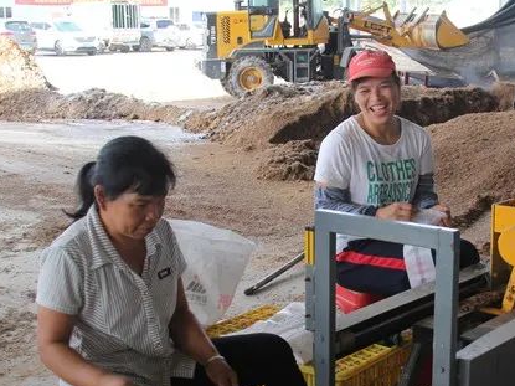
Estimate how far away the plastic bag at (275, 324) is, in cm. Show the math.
Endpoints: (227, 334), (312, 335)
Physical span ≈ 29.6 cm
Span in the image = √((312 - 227)² + (335 - 334)²) = 85 px
Focal length ≈ 880 px
Depth = focal length × physical span / span in the image = 880 × 29.6 / 85 = 306.4 cm
